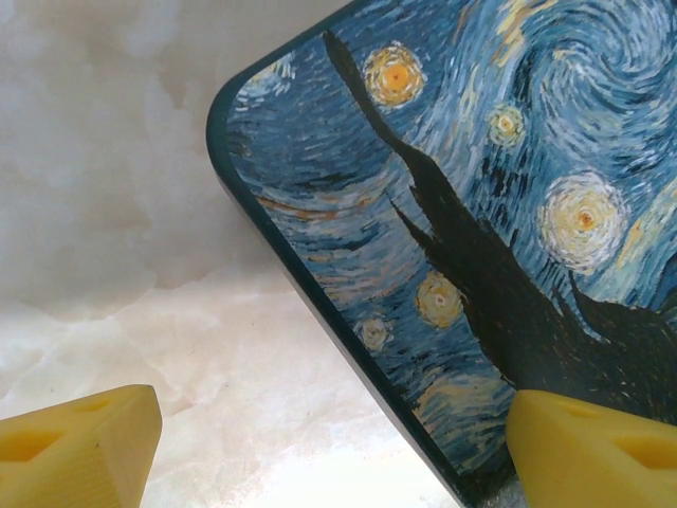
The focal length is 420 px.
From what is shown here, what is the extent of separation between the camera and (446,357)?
0.292 feet

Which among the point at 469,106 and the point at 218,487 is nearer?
the point at 469,106

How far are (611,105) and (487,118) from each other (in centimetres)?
3.1

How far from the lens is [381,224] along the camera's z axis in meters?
0.09

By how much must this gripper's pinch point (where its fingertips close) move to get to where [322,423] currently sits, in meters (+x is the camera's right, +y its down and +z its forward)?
(-0.004, 0.030, 0.066)

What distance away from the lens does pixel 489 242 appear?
9.0 centimetres

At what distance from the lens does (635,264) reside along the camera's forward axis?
0.10 metres

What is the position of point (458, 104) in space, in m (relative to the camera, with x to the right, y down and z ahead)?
(0.027, -0.032, 0.088)

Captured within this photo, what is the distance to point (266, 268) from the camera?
0.15 m

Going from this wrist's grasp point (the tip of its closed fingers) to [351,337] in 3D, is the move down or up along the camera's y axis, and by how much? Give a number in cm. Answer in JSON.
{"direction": "up", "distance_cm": 1.8}

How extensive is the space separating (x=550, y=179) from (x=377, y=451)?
0.402 ft

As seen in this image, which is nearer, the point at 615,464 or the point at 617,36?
the point at 615,464

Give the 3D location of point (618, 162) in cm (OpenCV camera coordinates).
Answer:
(6.6, -2.2, 9.5)

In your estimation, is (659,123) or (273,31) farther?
(273,31)

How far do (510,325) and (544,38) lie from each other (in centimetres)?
6.4

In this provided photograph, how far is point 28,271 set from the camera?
138 millimetres

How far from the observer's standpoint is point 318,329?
0.16 meters

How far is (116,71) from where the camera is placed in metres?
0.14

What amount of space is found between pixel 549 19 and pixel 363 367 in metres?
0.09

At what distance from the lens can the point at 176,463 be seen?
149 mm

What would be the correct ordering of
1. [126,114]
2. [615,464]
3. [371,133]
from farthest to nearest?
[126,114]
[371,133]
[615,464]

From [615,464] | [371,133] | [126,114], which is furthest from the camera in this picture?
[126,114]

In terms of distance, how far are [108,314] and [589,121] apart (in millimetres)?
153

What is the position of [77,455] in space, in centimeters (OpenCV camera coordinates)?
(-4.1, 3.2, 6.6)

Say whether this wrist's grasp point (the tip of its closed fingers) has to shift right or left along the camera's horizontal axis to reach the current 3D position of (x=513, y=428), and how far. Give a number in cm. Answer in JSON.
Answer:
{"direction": "right", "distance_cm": 4.0}

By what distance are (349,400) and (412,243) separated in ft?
0.31

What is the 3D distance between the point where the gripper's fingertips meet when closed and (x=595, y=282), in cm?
6.7
